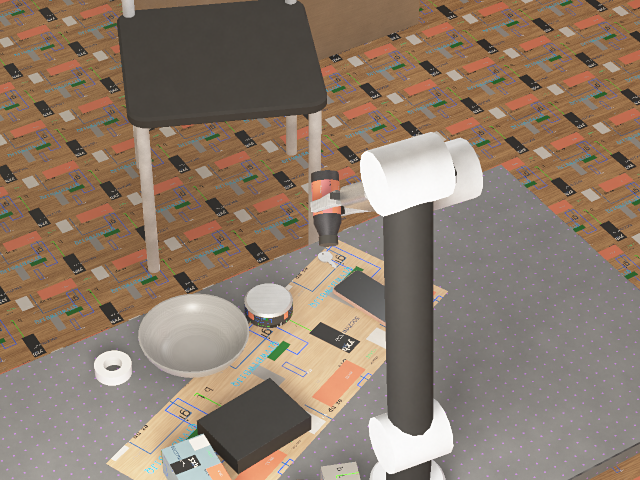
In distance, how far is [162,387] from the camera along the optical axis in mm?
2756

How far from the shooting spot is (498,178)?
124.52 inches

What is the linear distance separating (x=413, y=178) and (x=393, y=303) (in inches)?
8.85

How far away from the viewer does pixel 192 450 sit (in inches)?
101.57

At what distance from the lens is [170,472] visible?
2.572 metres

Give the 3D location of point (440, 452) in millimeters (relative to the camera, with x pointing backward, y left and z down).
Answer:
(-2483, -182, 321)

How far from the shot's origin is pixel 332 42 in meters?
4.445

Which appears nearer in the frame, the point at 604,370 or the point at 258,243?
the point at 604,370

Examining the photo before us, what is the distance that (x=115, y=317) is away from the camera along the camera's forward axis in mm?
3733

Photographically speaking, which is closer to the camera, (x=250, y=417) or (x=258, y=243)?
(x=250, y=417)

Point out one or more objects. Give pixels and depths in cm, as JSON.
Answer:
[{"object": "can", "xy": [268, 305], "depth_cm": 285.2}]

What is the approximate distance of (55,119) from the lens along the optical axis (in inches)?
167.92

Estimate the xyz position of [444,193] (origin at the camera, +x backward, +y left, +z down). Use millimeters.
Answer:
(-2207, -167, -63)

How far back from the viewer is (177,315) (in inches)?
112.20

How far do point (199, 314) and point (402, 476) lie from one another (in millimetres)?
532

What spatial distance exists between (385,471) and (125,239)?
4.940 ft

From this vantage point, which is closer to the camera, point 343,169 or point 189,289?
point 189,289

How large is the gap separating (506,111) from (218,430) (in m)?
1.899
